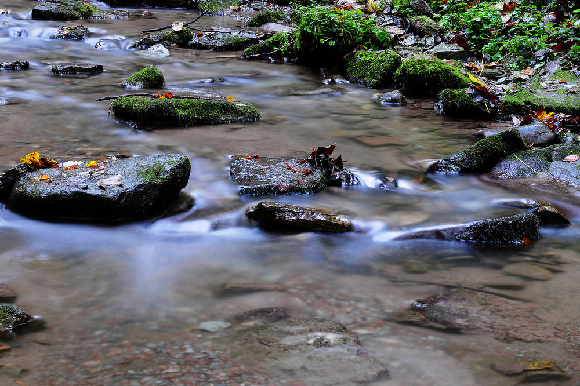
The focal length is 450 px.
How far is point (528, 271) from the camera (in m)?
3.039
